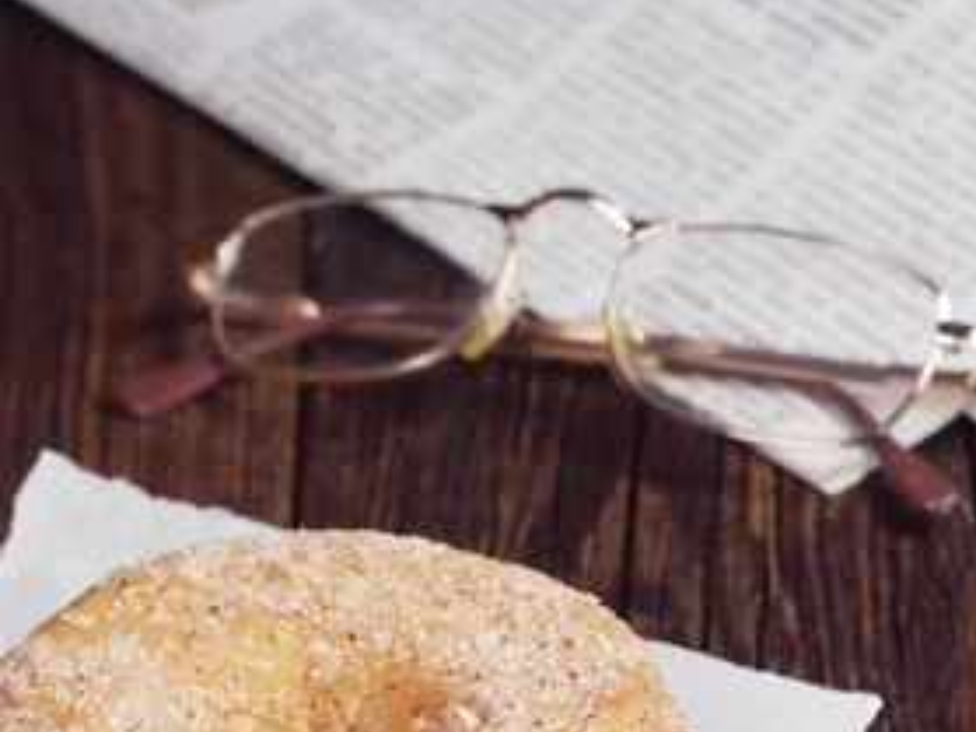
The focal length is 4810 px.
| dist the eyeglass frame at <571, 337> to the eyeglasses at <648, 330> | 14 mm |
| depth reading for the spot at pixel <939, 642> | 691 mm |
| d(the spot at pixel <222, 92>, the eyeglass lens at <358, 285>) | 67 mm |
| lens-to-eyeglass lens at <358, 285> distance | 774 mm |
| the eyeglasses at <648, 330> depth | 756 mm |
